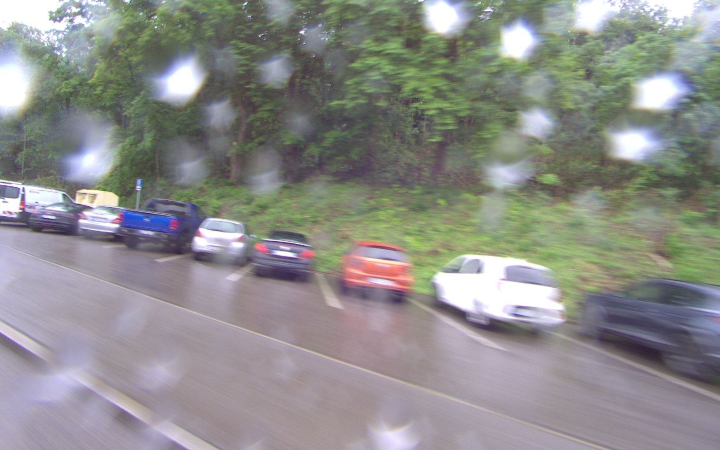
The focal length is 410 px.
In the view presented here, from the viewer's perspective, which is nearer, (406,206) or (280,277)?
(280,277)

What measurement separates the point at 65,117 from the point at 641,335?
3811 cm

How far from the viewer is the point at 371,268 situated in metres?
10.2

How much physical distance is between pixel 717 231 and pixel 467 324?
52.6ft

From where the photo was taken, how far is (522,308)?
316 inches

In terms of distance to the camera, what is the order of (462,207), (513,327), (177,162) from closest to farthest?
1. (513,327)
2. (462,207)
3. (177,162)

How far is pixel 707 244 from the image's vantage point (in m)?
15.0

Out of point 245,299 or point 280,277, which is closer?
point 245,299

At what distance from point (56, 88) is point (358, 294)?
31.8 metres

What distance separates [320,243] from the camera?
1742 cm

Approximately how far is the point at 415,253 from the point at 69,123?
2829 centimetres

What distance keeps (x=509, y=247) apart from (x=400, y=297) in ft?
21.4

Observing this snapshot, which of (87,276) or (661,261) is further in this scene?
(661,261)

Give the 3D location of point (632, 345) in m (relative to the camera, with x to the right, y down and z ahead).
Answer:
(6.06, 2.58, 8.75)

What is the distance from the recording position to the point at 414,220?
739 inches

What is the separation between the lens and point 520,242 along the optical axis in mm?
16264

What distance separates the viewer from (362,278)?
1005 cm

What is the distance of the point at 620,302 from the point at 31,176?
144ft

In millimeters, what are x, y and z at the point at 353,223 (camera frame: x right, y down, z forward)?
(-294, -48, 19422)

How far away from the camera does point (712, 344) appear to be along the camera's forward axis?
20.0ft

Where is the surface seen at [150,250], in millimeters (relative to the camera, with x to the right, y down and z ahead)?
(-8052, 953, 15832)

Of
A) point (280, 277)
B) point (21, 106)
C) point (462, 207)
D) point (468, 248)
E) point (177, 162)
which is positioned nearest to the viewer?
point (280, 277)

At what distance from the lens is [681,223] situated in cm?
1773
